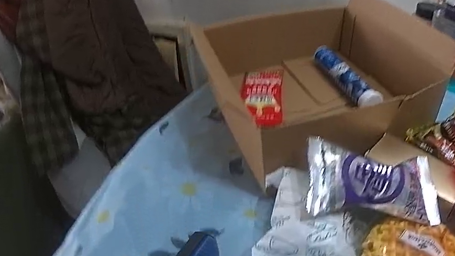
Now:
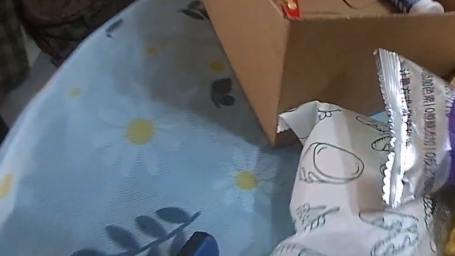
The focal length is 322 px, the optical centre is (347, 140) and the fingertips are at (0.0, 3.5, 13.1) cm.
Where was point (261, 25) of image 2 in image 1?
[250, 131]
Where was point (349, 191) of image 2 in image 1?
[296, 209]
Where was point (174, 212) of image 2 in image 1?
[209, 230]
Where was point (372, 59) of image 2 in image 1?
[310, 142]
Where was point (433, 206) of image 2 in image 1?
[351, 220]
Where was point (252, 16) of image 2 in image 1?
[245, 126]
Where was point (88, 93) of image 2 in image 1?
[155, 168]
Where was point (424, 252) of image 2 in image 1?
[342, 242]
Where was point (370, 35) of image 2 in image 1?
[304, 132]
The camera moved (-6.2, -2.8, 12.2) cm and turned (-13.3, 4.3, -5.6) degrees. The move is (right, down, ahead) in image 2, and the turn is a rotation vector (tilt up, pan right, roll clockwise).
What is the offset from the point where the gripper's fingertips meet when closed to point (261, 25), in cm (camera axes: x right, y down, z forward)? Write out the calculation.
Same point in image 1: (250, 131)
Lens distortion: significant, but it mostly cancels in the depth
Corrected for the turn = (250, 131) rotated by (13.3, -4.3, 5.6) degrees = (224, 42)
Parallax in x = 224 - 261 = -37 px
Pixels from centre = 224 - 347 = -123 px
Depth = (focal length × move right - pixels from centre × move ahead) / parallax = (322 × (-6.2) - (-123) × 12.2) / (-37) = (-1996.4 - (-1500.6)) / (-37) = -495.8 / (-37) = 13.4 cm
Right of the camera ≈ -3.9 cm
Down from the camera ≈ -5.2 cm
Offset = (right, down, depth) - fingertips = (-3.9, -5.2, 13.4) - (0.0, 3.5, 13.1) = (-3.9, -8.7, 0.3) cm
Would the fingertips close on that exact spot? no
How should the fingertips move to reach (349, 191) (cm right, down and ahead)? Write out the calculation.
Same point in image 1: (296, 209)
Lens distortion: small
Corrected for the turn = (296, 209) rotated by (13.3, -4.3, 5.6) degrees = (269, 127)
Parallax in x = 269 - 349 = -80 px
Pixels from centre = 269 - 347 = -78 px
Depth = (focal length × move right - pixels from centre × move ahead) / parallax = (322 × (-6.2) - (-78) × 12.2) / (-80) = (-1996.4 - (-951.6)) / (-80) = -1044.8 / (-80) = 13.1 cm
Right of the camera = (x - centre x) × depth / focal length = (349 - 347) × 13.1 / 322 = 0.1 cm
Down from the camera = (y - centre y) × depth / focal length = (191 - 140) × 13.1 / 322 = 2.1 cm
Offset = (right, down, depth) - fingertips = (0.1, 2.1, 13.1) - (0.0, 3.5, 13.1) = (0.1, -1.4, 0.0) cm
Would the fingertips close on that exact spot? maybe
